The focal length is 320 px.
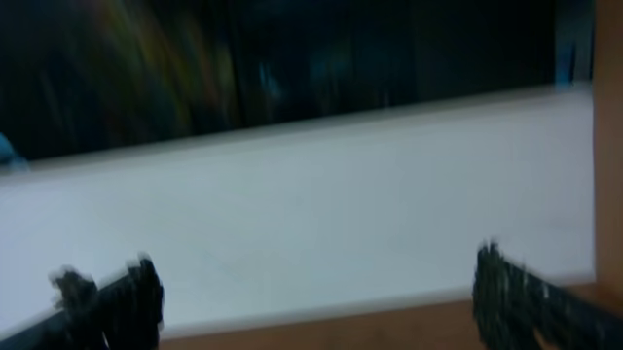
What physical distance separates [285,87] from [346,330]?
18.71 inches

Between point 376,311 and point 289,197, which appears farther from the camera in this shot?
point 376,311

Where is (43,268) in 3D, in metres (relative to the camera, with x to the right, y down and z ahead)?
(-0.524, 0.189, 0.618)

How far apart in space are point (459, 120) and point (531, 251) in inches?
12.10

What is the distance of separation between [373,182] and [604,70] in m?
0.432

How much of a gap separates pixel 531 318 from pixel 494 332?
0.056 ft

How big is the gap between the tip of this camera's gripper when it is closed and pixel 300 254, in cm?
53.5

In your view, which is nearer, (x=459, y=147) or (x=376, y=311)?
(x=459, y=147)

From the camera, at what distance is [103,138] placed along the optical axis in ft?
2.039

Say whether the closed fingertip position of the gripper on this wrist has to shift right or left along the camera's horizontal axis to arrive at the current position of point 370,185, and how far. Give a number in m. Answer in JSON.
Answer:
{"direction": "right", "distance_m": 0.115}

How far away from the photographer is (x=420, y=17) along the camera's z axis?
0.573 m

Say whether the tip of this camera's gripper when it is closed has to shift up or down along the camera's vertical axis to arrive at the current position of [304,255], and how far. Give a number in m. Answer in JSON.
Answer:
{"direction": "down", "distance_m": 0.125}

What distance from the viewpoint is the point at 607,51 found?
523 mm

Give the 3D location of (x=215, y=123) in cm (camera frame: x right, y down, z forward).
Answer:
(-18.1, -9.6, 61.5)

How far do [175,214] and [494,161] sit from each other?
1.981ft

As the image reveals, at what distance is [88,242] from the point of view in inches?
23.88

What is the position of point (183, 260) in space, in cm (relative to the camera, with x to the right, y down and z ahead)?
(-24.5, 17.0, 61.6)

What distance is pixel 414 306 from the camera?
63.0 centimetres

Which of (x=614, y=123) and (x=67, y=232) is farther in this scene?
(x=67, y=232)

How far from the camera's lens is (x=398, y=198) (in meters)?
0.594

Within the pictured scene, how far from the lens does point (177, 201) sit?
0.592m

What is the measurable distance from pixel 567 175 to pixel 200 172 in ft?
2.255

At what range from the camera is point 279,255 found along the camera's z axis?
615 mm

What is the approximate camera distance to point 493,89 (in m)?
0.596

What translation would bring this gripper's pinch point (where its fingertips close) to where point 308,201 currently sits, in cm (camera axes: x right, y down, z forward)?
(-0.1, 1.9, 49.9)
